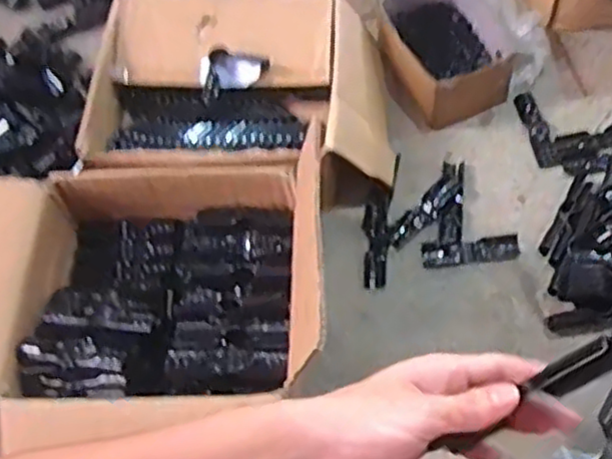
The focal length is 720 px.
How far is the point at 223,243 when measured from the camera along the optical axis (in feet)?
3.05

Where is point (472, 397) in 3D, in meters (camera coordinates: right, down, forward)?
(0.099, 0.100, 0.421)

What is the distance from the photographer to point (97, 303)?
0.87m

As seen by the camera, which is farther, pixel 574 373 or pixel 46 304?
pixel 46 304

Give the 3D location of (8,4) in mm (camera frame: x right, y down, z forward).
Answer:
(-499, -378, 1256)

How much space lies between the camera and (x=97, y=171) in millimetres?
915

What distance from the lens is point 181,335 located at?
79.9 centimetres

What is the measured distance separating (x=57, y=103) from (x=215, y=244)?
391 mm

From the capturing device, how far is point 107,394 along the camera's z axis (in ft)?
2.61

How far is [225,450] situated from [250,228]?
1.712 ft

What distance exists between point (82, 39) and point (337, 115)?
0.48m

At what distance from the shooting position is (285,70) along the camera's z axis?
3.321 ft

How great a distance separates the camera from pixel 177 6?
1.03m

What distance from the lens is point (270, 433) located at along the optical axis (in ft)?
1.37

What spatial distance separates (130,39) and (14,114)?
0.673 feet

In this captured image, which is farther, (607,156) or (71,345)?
(607,156)

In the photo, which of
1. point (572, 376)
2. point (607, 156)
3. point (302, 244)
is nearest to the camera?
point (572, 376)

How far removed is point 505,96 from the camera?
41.65 inches

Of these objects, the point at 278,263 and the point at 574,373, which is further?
the point at 278,263

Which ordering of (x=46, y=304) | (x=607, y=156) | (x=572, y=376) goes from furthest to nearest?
(x=607, y=156) > (x=46, y=304) > (x=572, y=376)

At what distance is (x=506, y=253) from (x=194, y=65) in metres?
0.50

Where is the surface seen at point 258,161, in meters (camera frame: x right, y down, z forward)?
(-0.058, -0.084, 0.906)

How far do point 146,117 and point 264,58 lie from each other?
0.18m
